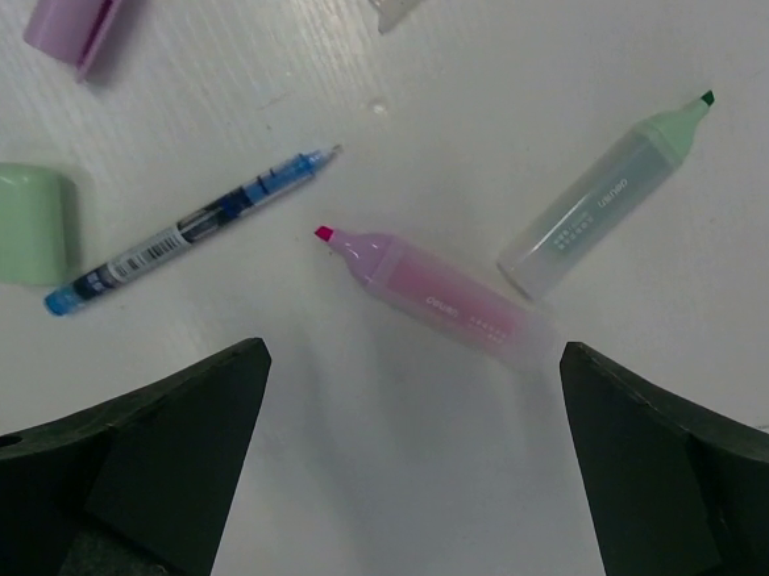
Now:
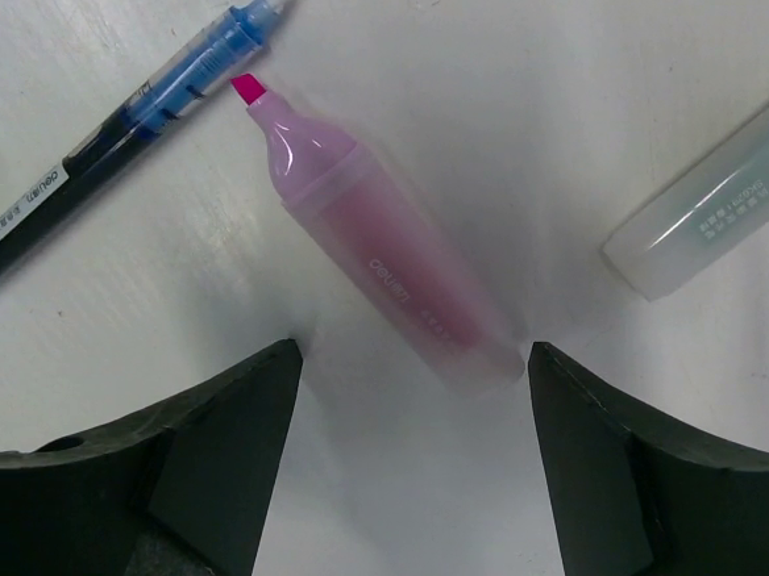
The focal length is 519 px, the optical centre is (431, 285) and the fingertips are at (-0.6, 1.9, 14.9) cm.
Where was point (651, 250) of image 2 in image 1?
[527, 259]
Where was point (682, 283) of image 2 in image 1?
[552, 282]
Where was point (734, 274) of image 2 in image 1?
[594, 274]
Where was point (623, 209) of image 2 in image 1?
[509, 236]
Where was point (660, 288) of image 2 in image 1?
[538, 288]
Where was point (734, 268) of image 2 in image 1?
[594, 270]
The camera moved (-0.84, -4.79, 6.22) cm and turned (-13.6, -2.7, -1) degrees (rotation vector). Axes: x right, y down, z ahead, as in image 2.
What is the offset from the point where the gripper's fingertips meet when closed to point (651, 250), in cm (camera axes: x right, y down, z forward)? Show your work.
Same point in image 1: (527, 259)
Lens distortion: small
Without the rotation = (527, 259) rotated by (13.6, 2.7, 1) degrees = (559, 133)
Shift in y = 133 - 250 = -117 px
Pixels from centre = 133 - 285 = -152 px
Depth = (focal length × move down - pixels from centre × move ahead) / shift = (519 × (-4.79) - (-152) × 6.22) / (-117) = (-2486.01 - (-945.44)) / (-117) = -1540.57 / (-117) = 13.2 cm
Right of the camera = (x - centre x) × depth / focal length = (651 - 431) × 13.2 / 519 = 5.6 cm
Down from the camera = (y - centre y) × depth / focal length = (250 - 285) × 13.2 / 519 = -0.9 cm
From the fingertips = (right, down, depth) - fingertips = (5.6, -0.9, 13.2) - (-0.6, 1.9, 14.9) = (6.2, -2.8, -1.7) cm
Is that point where the fingertips would close? no
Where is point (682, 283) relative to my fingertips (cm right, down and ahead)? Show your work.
Same point in image 1: (552, 282)
Lens distortion: small
Without the rotation = (552, 282) rotated by (13.6, 2.7, 1) degrees = (583, 158)
Shift in y = 158 - 283 = -125 px
Pixels from centre = 158 - 285 = -127 px
Depth = (focal length × move down - pixels from centre × move ahead) / shift = (519 × (-4.79) - (-127) × 6.22) / (-125) = (-2486.01 - (-789.94)) / (-125) = -1696.07 / (-125) = 13.6 cm
Right of the camera = (x - centre x) × depth / focal length = (682 - 431) × 13.6 / 519 = 6.6 cm
Down from the camera = (y - centre y) × depth / focal length = (283 - 285) × 13.6 / 519 = -0.1 cm
From the fingertips = (right, down, depth) - fingertips = (6.6, -0.1, 13.6) - (-0.6, 1.9, 14.9) = (7.2, -2.0, -1.3) cm
Is that point where the fingertips would close? no
